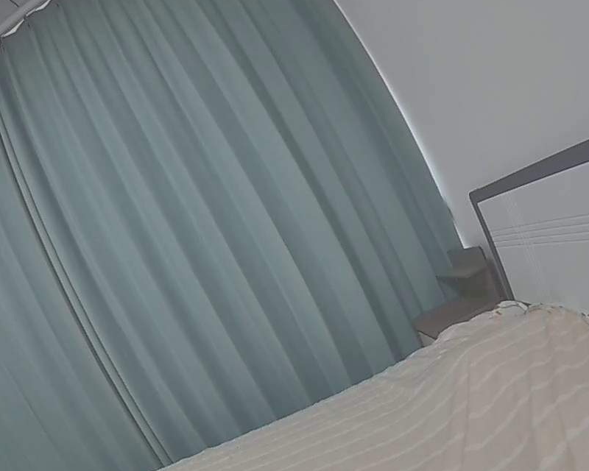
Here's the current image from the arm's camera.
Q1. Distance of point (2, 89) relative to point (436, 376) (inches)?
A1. 97.0 inches

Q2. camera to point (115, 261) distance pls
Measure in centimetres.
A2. 167.7 centimetres

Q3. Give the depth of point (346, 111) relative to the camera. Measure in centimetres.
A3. 172.9 centimetres

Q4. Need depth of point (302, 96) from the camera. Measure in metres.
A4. 1.737 metres

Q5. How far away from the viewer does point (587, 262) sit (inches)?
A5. 31.6 inches

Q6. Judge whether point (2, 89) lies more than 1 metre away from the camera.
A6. Yes

